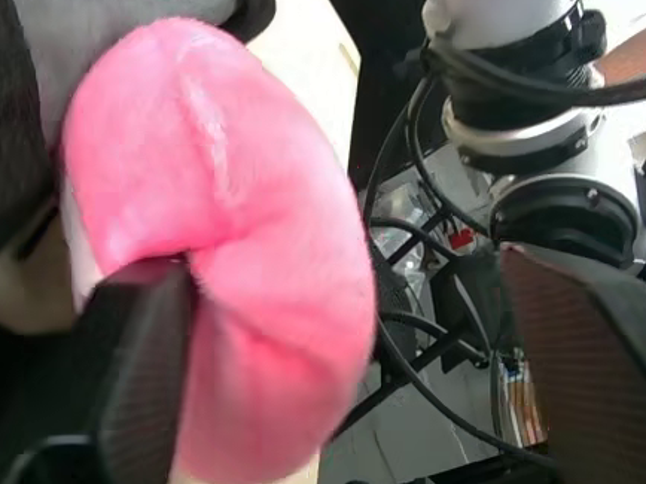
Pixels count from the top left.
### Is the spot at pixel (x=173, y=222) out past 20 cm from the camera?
no

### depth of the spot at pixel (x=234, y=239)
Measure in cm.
8.6 cm

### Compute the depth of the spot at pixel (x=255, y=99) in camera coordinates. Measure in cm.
9.7 cm

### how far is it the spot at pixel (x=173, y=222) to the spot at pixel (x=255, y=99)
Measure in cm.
2.6 cm

